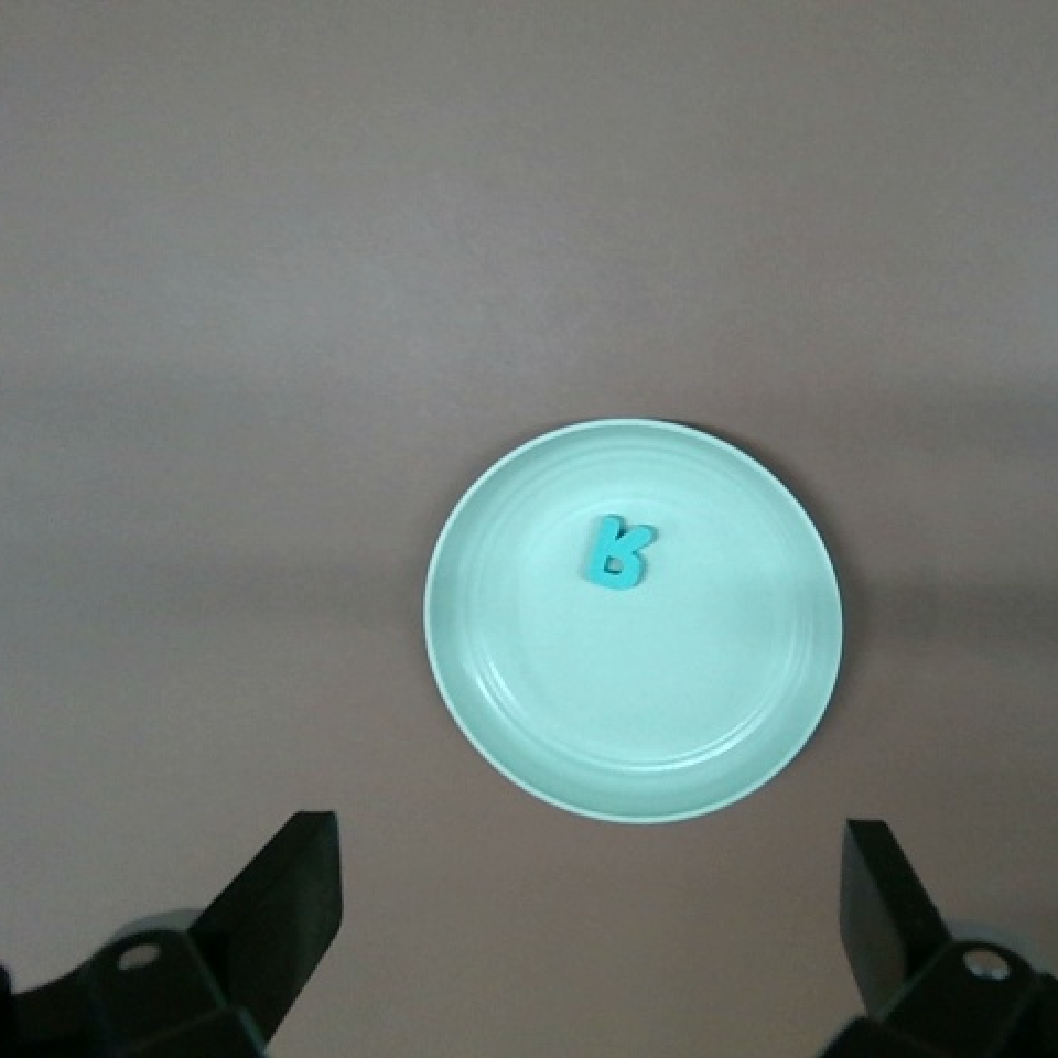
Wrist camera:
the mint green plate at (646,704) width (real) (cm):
20
